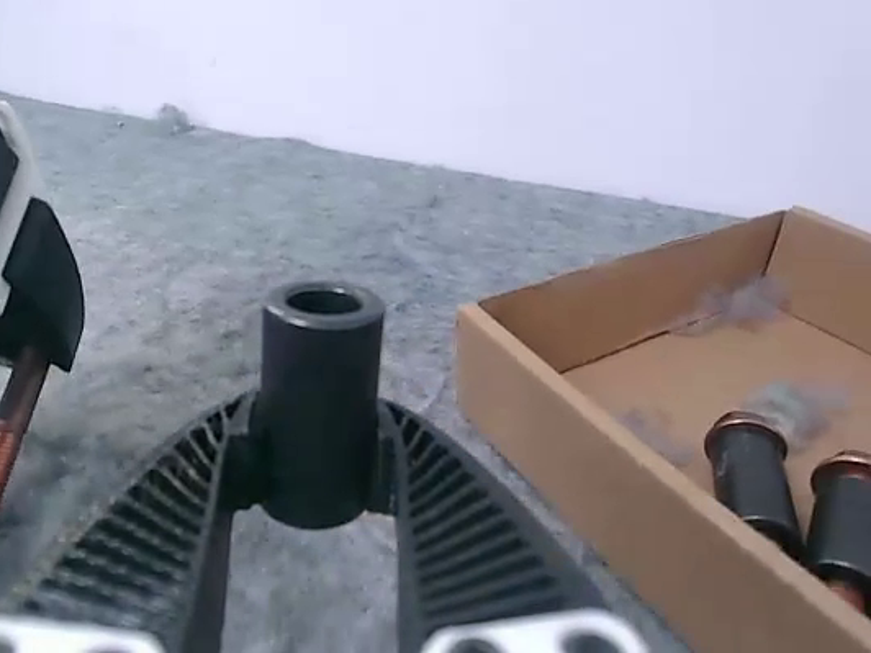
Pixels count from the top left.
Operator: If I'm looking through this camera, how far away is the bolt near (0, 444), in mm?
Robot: 201 mm
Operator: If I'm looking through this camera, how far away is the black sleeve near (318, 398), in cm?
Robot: 11.2 cm
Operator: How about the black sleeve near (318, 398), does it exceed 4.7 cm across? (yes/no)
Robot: no
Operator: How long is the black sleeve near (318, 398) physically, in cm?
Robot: 4.0 cm
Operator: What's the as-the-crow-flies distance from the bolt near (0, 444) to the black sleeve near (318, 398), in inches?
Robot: 5.1 in
